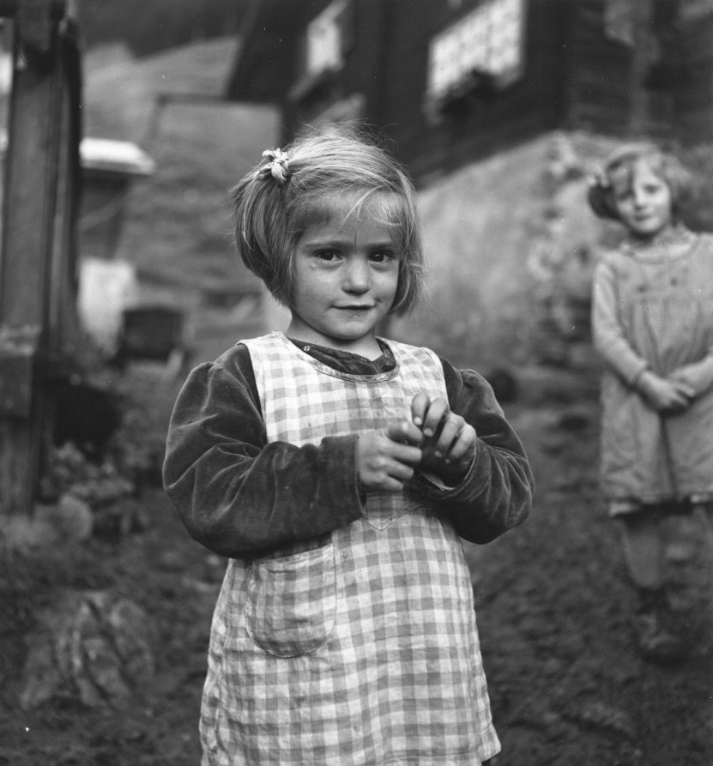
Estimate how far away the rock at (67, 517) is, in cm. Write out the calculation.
Edges: (34, 517), (93, 517)
Actual span ≈ 24.4 cm
Span in the image = 93 − 34 = 59 px
Focal length ≈ 900 px
Depth = focal length × actual span / span in the image = 900 × 24.4 / 59 = 372.2 cm
